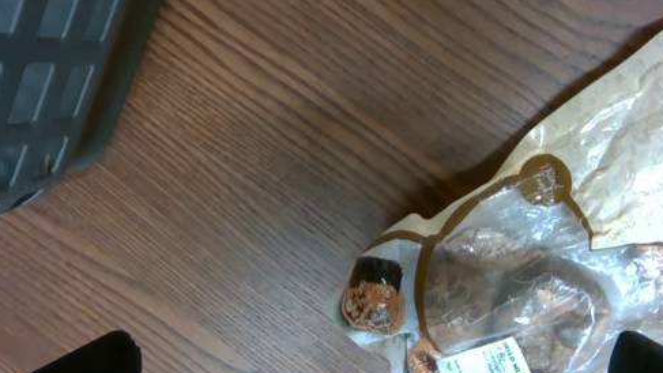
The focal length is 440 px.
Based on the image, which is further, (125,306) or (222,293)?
(125,306)

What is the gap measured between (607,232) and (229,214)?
0.189 meters

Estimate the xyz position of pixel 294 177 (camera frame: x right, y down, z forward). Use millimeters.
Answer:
(-19, -5, 237)

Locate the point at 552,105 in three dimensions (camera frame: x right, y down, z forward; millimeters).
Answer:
(101, -37, 196)

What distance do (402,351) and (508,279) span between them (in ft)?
0.202

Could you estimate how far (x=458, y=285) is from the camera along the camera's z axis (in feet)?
0.639

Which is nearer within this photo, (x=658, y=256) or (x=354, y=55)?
(x=658, y=256)

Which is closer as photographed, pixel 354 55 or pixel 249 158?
pixel 354 55

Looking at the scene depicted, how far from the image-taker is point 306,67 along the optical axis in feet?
0.739

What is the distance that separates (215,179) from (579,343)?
20.1 centimetres

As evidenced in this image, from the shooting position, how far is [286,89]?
0.754 feet

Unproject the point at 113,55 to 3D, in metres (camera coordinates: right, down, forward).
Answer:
(-0.104, -0.063, 0.222)

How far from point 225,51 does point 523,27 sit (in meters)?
0.147

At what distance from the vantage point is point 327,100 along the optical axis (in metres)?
0.225

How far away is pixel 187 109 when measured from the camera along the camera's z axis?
248mm

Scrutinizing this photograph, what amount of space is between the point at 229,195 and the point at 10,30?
0.400ft

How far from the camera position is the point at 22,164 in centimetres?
19.4

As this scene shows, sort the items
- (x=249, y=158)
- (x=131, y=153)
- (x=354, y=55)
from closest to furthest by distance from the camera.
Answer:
(x=354, y=55) → (x=249, y=158) → (x=131, y=153)

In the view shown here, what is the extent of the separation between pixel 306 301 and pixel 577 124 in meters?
0.164

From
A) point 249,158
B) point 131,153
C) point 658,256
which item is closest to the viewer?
point 658,256

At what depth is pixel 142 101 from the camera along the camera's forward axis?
25.4cm

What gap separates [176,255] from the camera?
26.7cm

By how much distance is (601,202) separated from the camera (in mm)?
176
